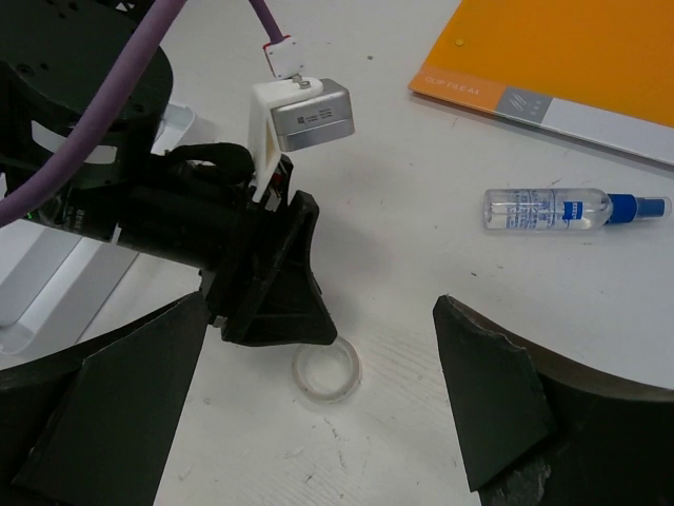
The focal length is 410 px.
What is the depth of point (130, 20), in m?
0.160
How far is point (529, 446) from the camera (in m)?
0.078
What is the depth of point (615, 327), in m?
0.295
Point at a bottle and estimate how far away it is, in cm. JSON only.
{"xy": [565, 208], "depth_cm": 30.8}
